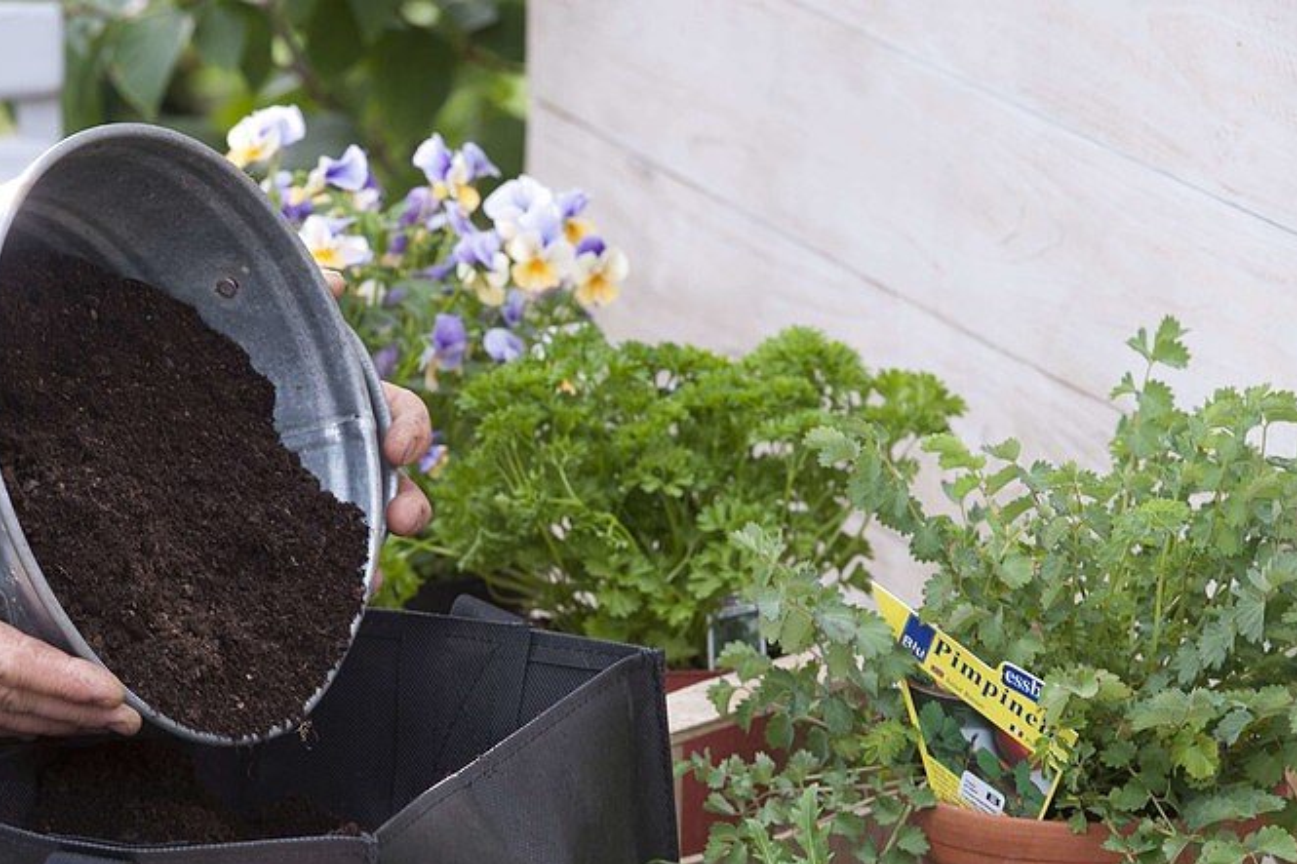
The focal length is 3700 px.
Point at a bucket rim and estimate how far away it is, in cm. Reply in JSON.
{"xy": [336, 328], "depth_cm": 182.2}
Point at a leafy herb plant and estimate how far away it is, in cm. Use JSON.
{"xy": [658, 476], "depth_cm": 208.1}
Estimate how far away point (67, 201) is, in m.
1.793
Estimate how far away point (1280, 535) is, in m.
1.716
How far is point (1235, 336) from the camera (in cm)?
194.4
